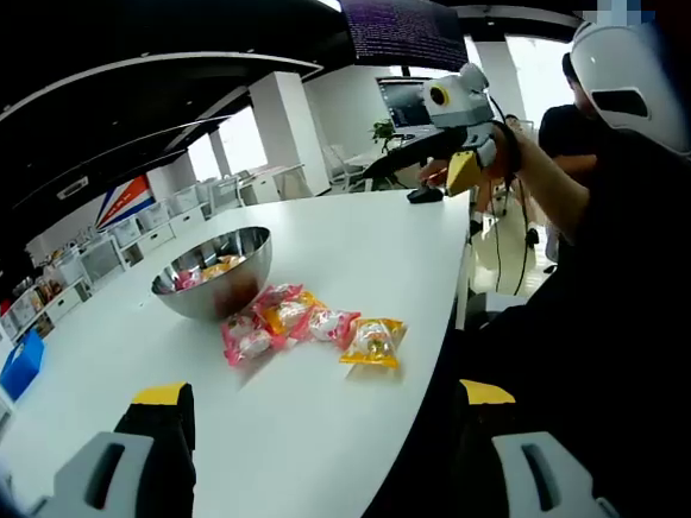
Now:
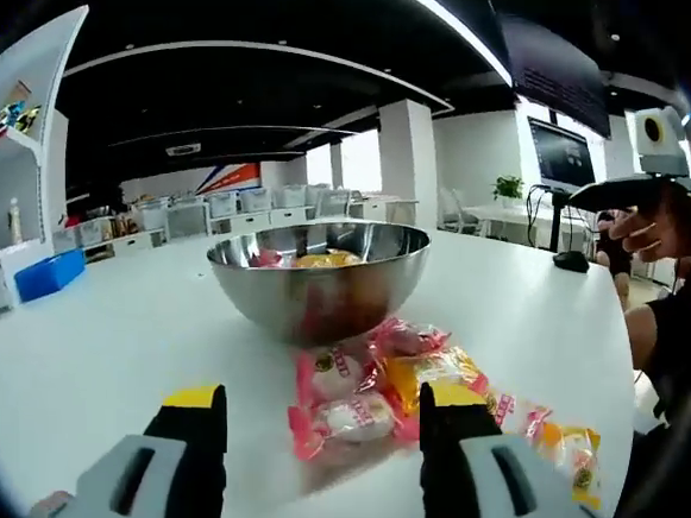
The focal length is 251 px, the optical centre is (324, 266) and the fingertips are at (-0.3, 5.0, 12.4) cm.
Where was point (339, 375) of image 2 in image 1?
[240, 326]
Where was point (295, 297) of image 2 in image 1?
[207, 297]
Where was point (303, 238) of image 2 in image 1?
[200, 255]
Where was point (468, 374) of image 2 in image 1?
[305, 307]
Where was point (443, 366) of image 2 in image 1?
[292, 305]
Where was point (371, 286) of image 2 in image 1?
[243, 277]
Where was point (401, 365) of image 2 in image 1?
[273, 311]
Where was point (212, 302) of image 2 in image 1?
[159, 320]
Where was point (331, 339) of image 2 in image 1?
[233, 311]
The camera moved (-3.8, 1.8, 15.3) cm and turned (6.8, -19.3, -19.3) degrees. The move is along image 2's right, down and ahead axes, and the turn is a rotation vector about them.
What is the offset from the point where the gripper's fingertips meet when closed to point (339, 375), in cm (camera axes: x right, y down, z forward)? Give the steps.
In image 1: (240, 326)
Lens distortion: too large to triangulate
Depth ≈ 14.9 cm
Right of the camera ≈ 1.0 cm
Down from the camera ≈ 6.9 cm
Offset = (right, down, depth) − fingertips = (1.0, 6.9, 14.9) − (-0.3, 5.0, 12.4) = (1.3, 1.9, 2.5) cm
Is that point where the fingertips would close? no
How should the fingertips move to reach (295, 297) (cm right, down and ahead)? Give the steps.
In image 1: (207, 297)
Lens distortion: small
Without the rotation = (207, 297) rotated by (-6.8, 19.3, 19.3) degrees = (289, 299)
Shift in x = 289 − 295 = -6 px, too small to triangulate
Depth ≈ 14.5 cm
Right of the camera = (x − centre x) × depth / focal length = (295 − 324) × 14.5 / 251 = -1.7 cm
Down from the camera = (y − centre y) × depth / focal length = (297 − 266) × 14.5 / 251 = 1.8 cm
Offset = (right, down, depth) − fingertips = (-1.7, 1.8, 14.5) − (-0.3, 5.0, 12.4) = (-1.4, -3.2, 2.1) cm
Is that point where the fingertips would close? no
